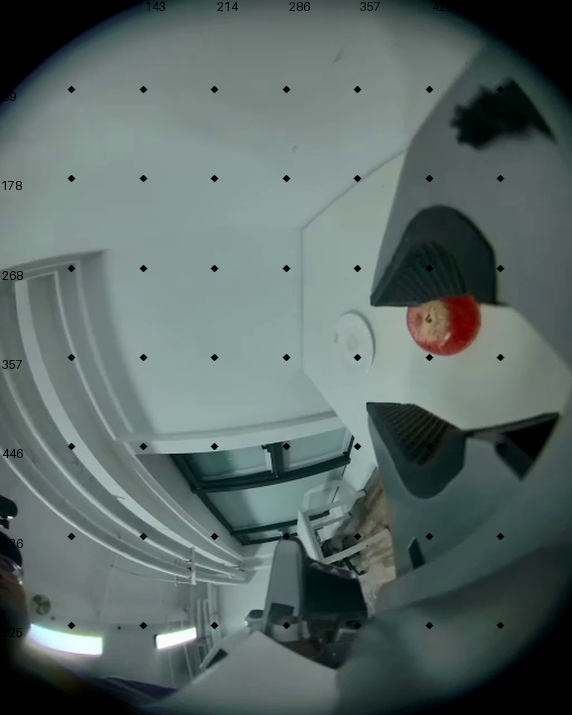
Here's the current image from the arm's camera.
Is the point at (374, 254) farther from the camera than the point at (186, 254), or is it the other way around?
The point at (186, 254)
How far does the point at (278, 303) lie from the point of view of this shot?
67.0 centimeters
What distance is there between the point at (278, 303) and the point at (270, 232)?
27.9 centimeters
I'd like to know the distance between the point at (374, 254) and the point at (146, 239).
76.2 centimeters
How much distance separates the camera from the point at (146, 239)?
45.1 centimeters
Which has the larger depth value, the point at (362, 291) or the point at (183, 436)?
The point at (183, 436)
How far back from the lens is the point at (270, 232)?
55.8 centimeters
